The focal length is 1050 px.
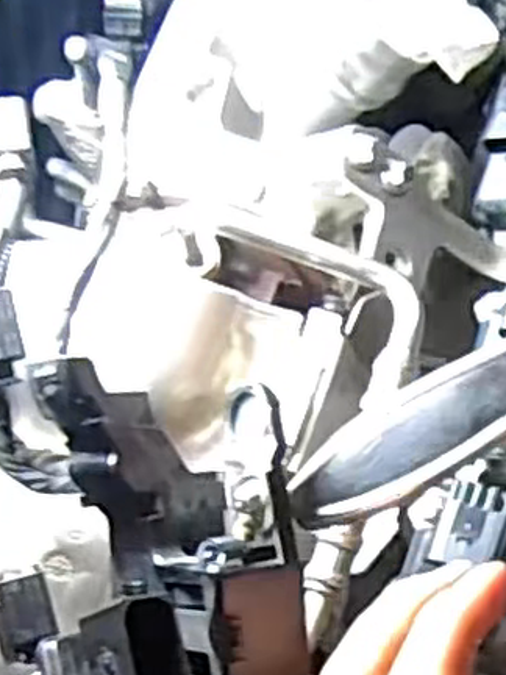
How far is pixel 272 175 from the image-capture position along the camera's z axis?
1.450 ft

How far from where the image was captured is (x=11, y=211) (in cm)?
41.5

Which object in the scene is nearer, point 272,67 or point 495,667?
point 495,667

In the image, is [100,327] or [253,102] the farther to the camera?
[253,102]

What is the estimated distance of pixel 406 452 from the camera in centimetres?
31.7

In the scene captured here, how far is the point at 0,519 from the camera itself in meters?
0.40

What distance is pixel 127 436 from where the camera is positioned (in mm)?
312

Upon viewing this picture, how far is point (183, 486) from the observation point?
0.32 m

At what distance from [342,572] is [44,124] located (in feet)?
0.75

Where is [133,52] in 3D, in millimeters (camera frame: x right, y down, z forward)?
(-51, -118, 472)

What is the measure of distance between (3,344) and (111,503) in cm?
6.0

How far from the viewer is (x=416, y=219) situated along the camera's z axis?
1.392ft

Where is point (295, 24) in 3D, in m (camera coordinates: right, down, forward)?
(0.018, -0.128, 0.469)

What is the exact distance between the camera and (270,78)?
0.47 meters

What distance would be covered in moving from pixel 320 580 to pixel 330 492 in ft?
0.16

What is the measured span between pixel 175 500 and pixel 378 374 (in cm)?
9.9

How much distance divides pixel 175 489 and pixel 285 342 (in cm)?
10.8

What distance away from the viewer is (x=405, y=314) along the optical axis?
386mm

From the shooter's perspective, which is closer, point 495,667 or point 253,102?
point 495,667

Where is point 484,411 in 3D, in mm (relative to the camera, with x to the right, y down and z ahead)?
(69, 23, 314)

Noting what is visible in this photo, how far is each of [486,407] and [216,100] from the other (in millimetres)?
197
